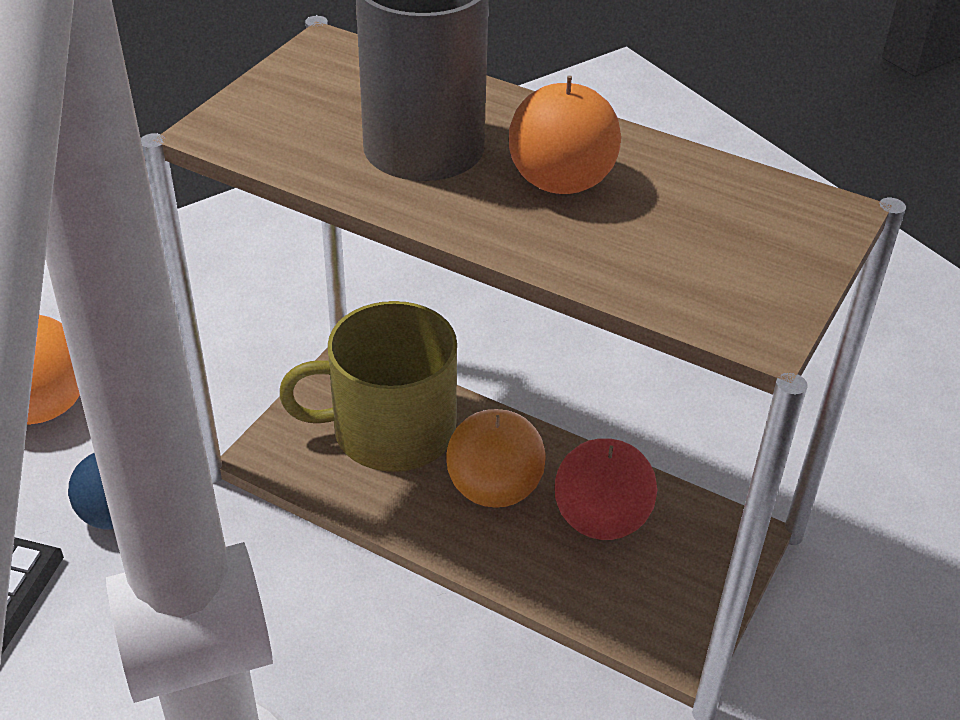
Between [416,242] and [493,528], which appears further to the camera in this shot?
[493,528]

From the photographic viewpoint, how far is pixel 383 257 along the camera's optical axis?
3.648ft

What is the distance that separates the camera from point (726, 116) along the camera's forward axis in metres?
1.287

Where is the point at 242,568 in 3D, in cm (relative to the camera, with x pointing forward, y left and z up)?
(62.1, 11.6, -10.2)

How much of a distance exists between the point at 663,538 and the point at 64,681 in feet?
1.322

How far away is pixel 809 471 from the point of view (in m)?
0.840

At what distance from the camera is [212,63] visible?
313.9 centimetres

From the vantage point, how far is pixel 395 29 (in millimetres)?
643

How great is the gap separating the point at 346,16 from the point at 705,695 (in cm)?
282.3

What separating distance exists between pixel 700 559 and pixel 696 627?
5.6 cm

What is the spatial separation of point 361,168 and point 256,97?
0.098m

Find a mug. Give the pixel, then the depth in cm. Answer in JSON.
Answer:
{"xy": [386, 359], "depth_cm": 96.0}

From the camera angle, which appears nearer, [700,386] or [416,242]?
[416,242]

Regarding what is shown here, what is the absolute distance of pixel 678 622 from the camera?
2.717 feet

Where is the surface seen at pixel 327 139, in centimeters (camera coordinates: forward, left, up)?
(73.2, 8.8, 12.7)

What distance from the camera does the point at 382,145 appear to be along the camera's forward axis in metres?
0.697

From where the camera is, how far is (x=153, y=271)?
0.542 m

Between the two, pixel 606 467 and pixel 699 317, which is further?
pixel 606 467
